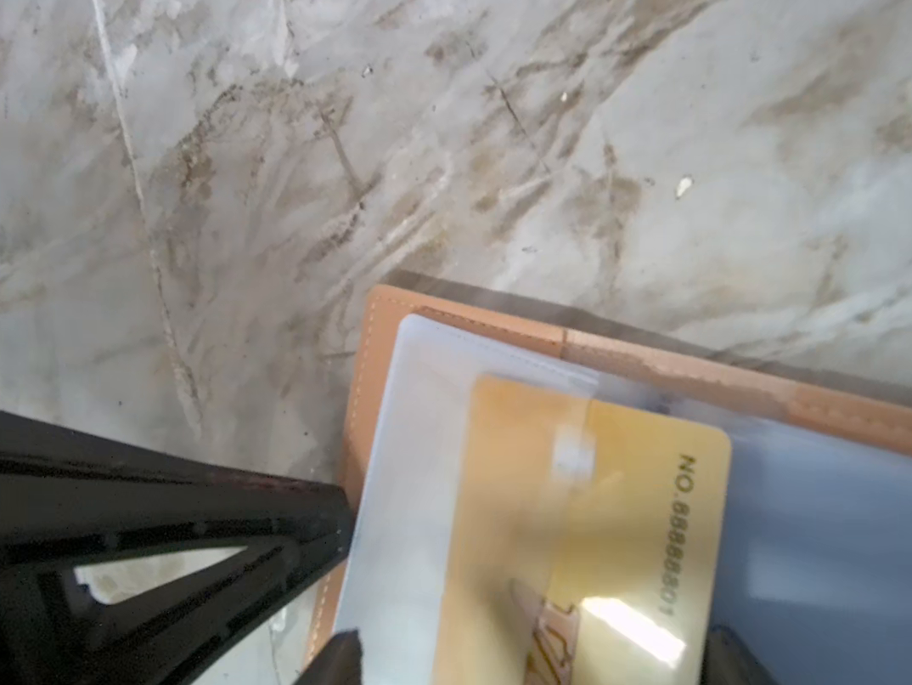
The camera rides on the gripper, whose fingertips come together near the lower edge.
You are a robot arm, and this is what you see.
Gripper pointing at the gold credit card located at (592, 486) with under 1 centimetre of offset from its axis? No.
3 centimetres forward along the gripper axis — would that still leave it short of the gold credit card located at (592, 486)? No.
